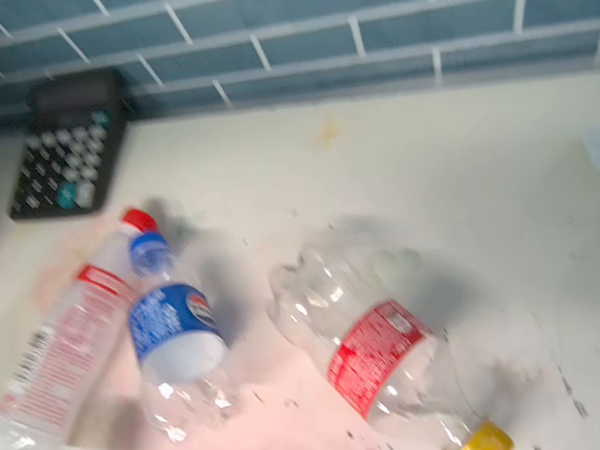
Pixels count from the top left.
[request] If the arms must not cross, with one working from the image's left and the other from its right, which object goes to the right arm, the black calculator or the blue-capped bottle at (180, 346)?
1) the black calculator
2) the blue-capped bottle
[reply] 2)
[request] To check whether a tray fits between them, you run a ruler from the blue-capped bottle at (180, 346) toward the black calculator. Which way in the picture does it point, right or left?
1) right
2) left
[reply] 2)
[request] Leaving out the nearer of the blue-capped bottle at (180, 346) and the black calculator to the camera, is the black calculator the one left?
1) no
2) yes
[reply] 2)
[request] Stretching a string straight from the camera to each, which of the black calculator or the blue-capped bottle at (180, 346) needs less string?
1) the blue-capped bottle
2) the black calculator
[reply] 1)
